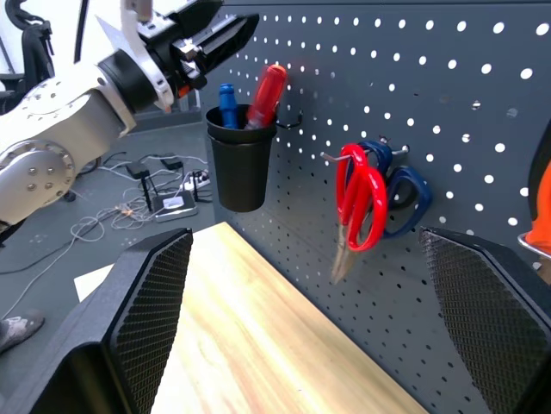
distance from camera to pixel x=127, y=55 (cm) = 25.2
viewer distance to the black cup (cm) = 36.9
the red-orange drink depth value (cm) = no red-orange drink in view
